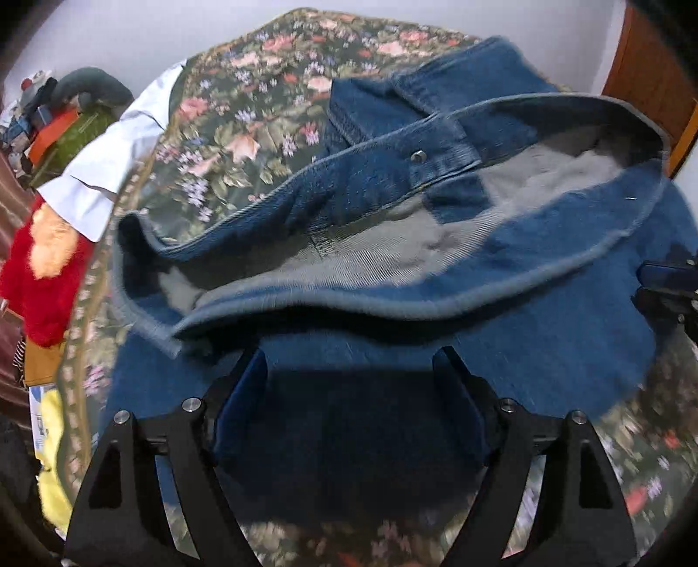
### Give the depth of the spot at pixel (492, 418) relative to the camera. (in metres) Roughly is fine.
0.07

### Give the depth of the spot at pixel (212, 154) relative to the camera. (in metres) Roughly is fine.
0.25

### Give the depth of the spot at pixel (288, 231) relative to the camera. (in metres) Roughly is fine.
0.15

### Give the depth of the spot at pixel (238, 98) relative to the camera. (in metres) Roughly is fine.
0.28

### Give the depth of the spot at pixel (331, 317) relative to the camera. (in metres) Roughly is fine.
0.13

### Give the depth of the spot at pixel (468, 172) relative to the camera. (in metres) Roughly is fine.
0.14

